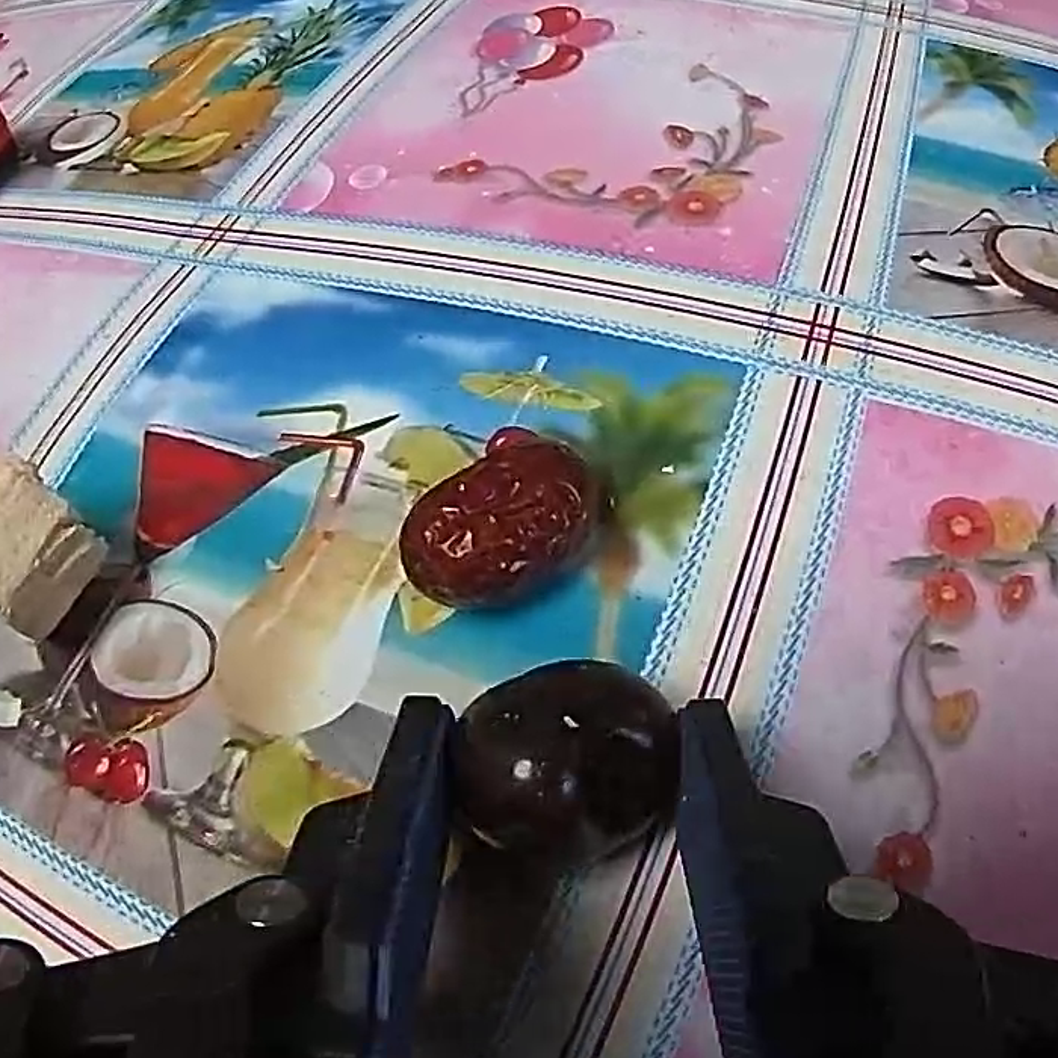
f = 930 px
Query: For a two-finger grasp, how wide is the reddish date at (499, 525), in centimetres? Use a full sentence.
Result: The reddish date at (499, 525) has a width of 2.3 cm.
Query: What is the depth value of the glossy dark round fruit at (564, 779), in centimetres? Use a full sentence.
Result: In camera coordinates, the glossy dark round fruit at (564, 779) has a depth of 10.9 cm.
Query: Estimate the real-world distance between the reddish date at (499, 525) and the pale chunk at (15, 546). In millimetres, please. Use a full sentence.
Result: Measured point to point, the reddish date at (499, 525) and the pale chunk at (15, 546) are 79 mm apart.
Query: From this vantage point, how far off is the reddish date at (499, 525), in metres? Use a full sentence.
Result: The distance from the camera to the reddish date at (499, 525) is 0.137 m.
